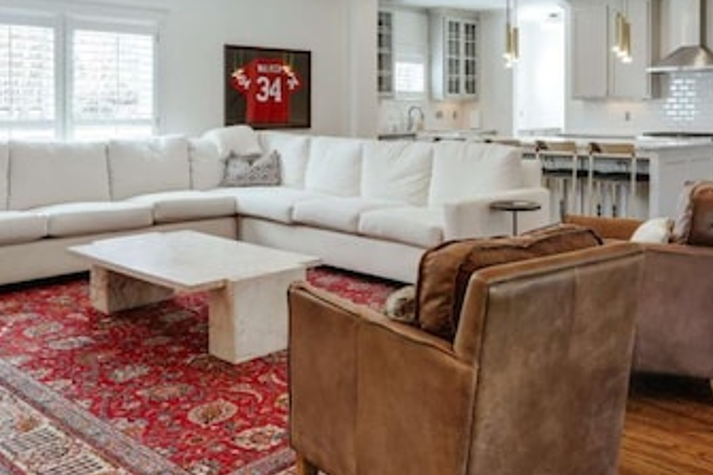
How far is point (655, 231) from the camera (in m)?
3.088
